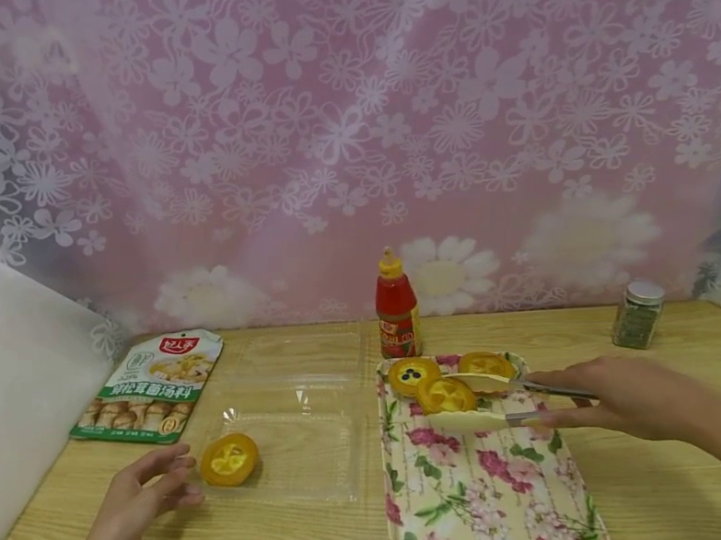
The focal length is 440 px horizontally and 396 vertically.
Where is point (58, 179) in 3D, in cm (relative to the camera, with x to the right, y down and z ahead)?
(-40.3, -13.5, 55.2)

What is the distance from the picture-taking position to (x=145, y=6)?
0.428m

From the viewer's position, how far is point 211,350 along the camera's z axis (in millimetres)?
750

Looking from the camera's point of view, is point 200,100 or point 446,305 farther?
point 446,305

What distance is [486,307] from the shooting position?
2.599 ft

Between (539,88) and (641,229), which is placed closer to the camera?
(539,88)

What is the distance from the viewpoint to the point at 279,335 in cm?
78.5

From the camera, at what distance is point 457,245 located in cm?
68.4

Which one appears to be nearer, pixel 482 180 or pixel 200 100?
pixel 200 100

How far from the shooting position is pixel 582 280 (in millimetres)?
734

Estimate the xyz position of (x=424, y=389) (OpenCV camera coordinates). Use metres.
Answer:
(0.074, 0.157, 0.535)

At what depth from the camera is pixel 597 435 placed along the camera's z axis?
56.3 centimetres

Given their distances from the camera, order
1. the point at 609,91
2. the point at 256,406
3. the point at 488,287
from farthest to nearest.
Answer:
the point at 488,287 > the point at 256,406 > the point at 609,91

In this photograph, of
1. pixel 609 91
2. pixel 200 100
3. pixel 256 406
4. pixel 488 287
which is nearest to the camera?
pixel 200 100

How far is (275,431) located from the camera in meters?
0.610

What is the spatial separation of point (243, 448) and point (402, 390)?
0.746 feet

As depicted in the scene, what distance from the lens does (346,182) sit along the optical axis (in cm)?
58.9

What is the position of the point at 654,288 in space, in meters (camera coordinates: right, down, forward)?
(0.392, 0.027, 0.640)

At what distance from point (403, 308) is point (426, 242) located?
0.123 m

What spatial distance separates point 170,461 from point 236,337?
0.292m

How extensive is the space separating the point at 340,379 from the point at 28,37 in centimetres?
62.7

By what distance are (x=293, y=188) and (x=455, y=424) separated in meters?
0.392

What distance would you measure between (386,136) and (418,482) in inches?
18.12
